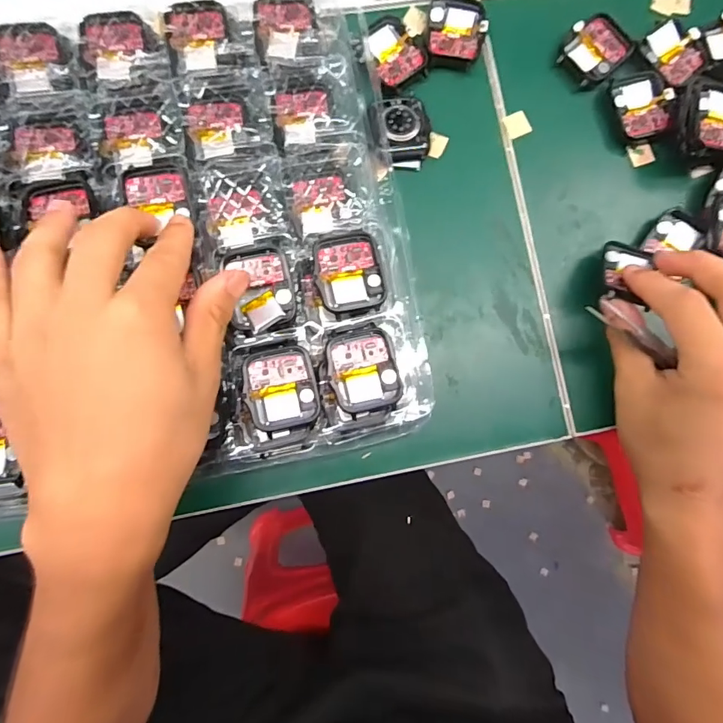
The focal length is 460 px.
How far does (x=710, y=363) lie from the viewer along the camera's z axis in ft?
0.731

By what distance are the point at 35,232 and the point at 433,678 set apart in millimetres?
450

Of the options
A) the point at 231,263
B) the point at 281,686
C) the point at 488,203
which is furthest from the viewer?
the point at 281,686

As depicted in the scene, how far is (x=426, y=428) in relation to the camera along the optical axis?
0.927 ft

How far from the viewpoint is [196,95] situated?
269mm

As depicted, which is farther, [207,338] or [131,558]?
[207,338]

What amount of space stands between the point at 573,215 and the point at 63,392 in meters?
0.330

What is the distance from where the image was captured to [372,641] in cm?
43.1

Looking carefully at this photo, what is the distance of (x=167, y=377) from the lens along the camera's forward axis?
192 millimetres

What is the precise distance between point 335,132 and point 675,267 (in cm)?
21.2

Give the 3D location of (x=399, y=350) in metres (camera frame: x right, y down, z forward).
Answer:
(0.021, -0.006, 0.253)

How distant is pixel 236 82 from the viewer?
0.271 metres

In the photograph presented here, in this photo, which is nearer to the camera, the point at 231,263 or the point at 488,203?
the point at 231,263

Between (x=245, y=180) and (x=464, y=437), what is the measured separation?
0.201 m

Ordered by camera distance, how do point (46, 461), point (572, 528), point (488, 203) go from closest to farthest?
1. point (46, 461)
2. point (488, 203)
3. point (572, 528)

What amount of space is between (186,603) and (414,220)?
15.76 inches

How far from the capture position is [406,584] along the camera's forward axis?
1.437 feet

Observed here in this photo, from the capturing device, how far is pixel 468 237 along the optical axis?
0.984 feet

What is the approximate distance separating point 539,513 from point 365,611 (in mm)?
696

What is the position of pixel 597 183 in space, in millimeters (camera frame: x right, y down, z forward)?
(165, -124, 321)

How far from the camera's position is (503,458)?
3.352 feet

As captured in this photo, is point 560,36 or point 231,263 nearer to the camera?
point 231,263

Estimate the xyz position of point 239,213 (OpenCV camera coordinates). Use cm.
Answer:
(-7.0, -8.4, 26.3)
